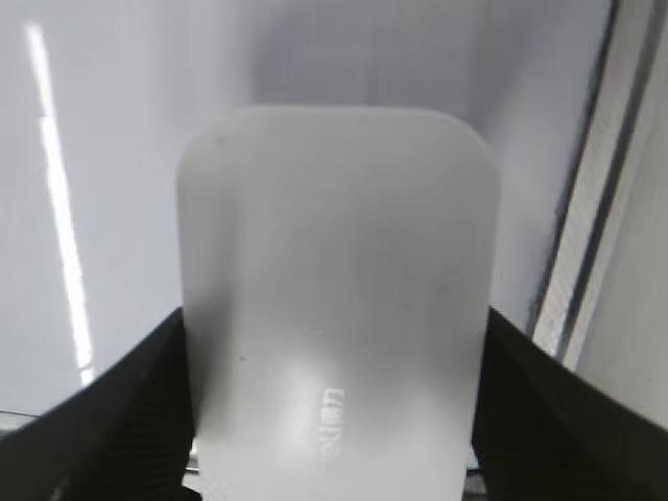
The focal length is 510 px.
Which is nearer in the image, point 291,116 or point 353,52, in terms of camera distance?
point 291,116

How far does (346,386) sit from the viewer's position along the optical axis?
111 millimetres

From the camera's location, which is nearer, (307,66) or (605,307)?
(307,66)

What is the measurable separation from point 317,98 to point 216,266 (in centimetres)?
8.1

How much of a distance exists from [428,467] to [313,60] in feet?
0.392

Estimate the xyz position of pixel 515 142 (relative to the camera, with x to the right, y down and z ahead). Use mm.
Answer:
(57, -28, 163)

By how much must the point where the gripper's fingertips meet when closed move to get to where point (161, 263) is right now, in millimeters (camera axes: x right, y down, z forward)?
(-65, -13, 74)

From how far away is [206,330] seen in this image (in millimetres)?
107

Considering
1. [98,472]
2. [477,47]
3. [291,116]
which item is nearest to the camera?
[98,472]

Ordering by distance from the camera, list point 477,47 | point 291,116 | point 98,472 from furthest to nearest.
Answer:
point 477,47
point 291,116
point 98,472

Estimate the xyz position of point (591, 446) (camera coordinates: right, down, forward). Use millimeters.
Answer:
(33, 28, 66)

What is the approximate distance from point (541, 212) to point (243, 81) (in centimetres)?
10.7

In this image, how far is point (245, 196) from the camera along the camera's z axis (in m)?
0.099

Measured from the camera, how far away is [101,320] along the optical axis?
0.208 meters

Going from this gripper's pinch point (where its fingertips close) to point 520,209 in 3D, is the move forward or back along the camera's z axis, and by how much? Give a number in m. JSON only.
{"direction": "forward", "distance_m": 0.050}

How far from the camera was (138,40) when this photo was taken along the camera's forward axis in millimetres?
165

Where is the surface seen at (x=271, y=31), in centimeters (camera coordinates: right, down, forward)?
(-2.0, -6.2, 16.0)

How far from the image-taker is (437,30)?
15.4 centimetres

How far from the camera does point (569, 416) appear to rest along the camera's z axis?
0.074 m

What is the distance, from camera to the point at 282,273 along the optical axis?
104 mm

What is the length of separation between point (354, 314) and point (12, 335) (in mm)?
179

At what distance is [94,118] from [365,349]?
5.05 inches

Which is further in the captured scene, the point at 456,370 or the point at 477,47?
the point at 477,47

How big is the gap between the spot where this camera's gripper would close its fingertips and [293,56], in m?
0.091

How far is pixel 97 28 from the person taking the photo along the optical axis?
16.5 cm

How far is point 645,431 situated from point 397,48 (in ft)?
0.403

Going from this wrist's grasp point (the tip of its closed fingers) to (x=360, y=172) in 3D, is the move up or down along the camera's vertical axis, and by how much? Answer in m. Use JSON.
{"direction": "up", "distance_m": 0.037}
